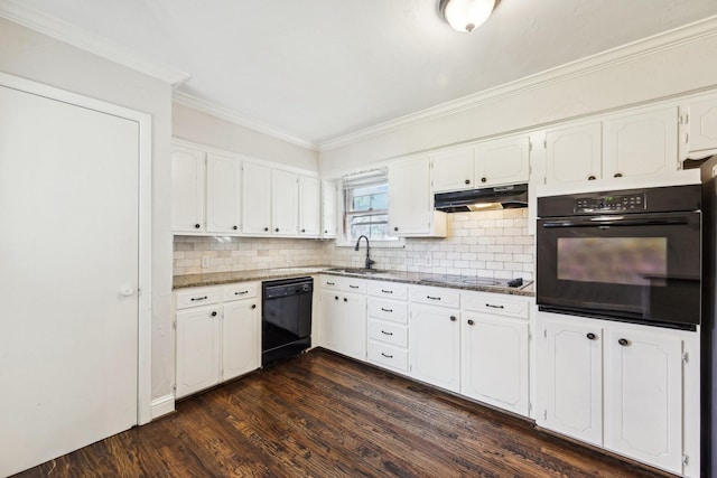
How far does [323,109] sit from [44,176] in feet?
7.02

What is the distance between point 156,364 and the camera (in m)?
2.24

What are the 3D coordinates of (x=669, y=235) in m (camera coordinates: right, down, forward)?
(1.73, -0.02, 1.66)

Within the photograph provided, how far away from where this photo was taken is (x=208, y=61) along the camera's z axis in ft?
7.14

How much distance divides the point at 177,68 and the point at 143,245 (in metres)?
1.36

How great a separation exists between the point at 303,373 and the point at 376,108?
2.73 meters

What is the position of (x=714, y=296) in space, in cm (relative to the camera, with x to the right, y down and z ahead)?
(188, 30, 158)

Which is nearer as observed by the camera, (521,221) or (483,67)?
(483,67)

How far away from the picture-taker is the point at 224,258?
326cm

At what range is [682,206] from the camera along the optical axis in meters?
1.64

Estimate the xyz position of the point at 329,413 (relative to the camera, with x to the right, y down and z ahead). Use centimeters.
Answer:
(-22, 134, 229)

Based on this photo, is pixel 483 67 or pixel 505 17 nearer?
pixel 505 17

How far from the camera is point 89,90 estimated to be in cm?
196

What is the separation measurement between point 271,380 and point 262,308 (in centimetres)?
67

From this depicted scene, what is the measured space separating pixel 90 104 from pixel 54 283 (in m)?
1.16

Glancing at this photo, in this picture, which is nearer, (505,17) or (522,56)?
(505,17)

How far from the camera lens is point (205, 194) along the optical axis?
2.83 meters

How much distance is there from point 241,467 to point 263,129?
3072mm

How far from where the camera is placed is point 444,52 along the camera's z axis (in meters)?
2.05

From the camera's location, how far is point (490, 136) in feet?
8.57

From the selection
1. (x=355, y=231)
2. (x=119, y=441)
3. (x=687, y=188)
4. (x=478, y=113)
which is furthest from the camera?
(x=355, y=231)

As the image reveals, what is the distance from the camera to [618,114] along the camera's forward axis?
6.77 ft

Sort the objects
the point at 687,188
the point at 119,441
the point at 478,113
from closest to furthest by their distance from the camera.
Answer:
1. the point at 687,188
2. the point at 119,441
3. the point at 478,113
